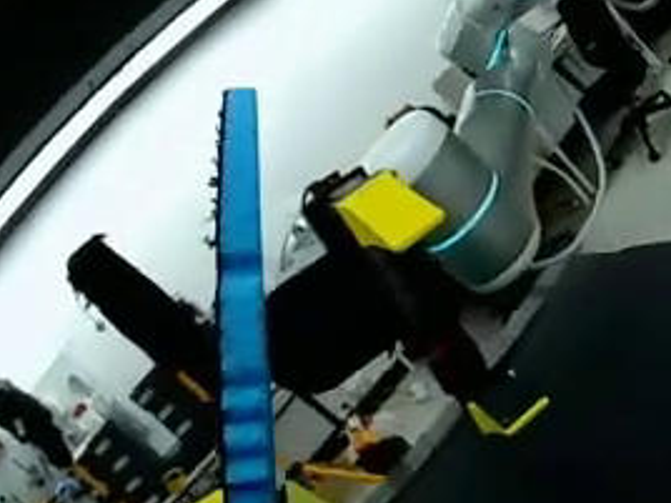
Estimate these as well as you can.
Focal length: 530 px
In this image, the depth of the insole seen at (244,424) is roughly 7 cm.
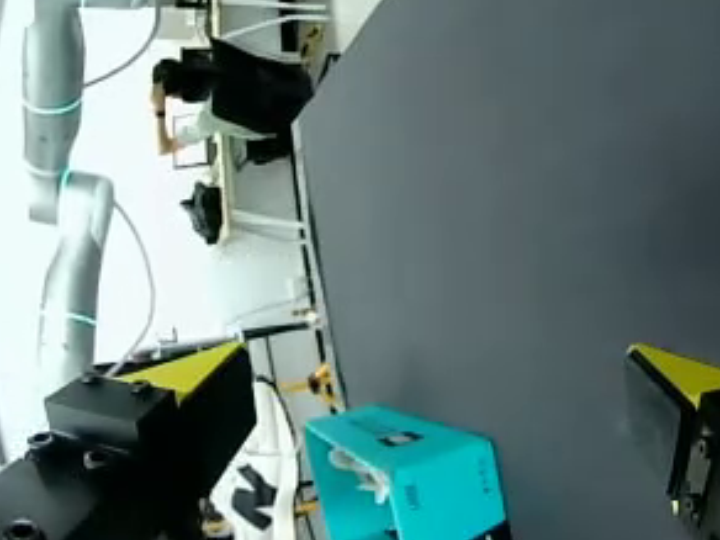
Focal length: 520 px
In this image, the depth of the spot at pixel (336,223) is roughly 109 cm.
